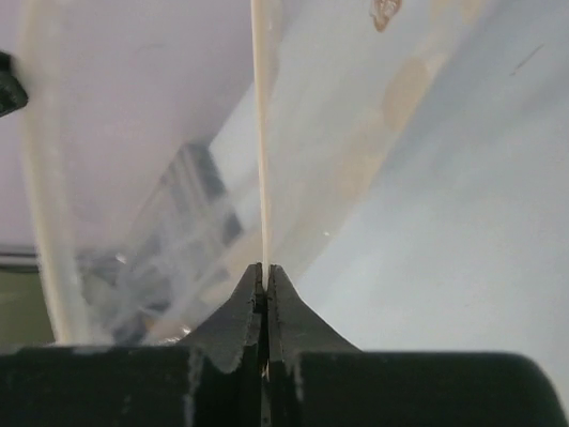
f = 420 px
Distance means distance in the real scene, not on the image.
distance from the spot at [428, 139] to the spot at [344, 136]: 8 centimeters
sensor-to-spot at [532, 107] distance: 30 centimeters
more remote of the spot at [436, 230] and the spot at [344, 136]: the spot at [344, 136]
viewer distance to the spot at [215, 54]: 54 centimeters
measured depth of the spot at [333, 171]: 41 centimeters
